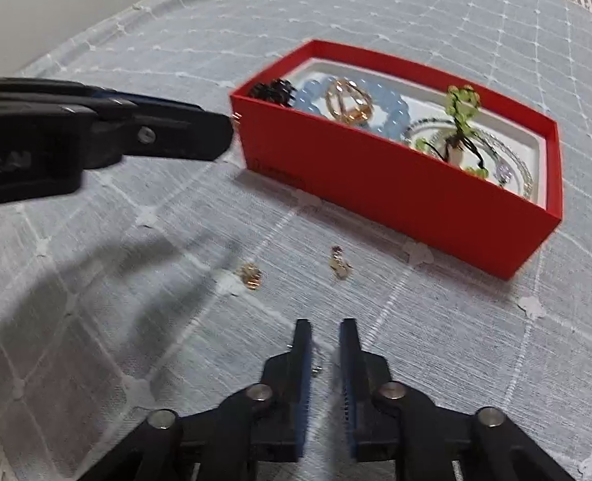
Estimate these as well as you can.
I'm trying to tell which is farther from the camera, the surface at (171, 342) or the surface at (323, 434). the surface at (171, 342)
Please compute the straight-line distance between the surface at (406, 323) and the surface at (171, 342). 112 mm
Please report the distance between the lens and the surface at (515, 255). 131 mm
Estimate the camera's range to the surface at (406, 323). 141 mm
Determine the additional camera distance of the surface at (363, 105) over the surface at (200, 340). 27 mm
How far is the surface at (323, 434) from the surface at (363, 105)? 167 mm
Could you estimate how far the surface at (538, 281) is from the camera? 144 mm
